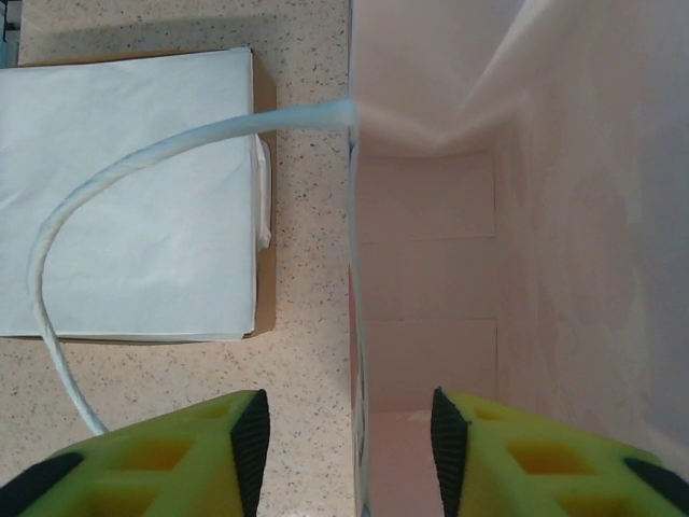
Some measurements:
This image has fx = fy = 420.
**Question:** I'd like to know the distance between point (245, 344) and point (515, 447). Use metres.
**Answer:** 0.300 m

**Question:** Estimate the distance between the camera and point (245, 344). Use metres.
**Answer:** 0.345 m

**Question:** is the camera less than 0.12 m away from point (515, 447)
**Answer:** yep

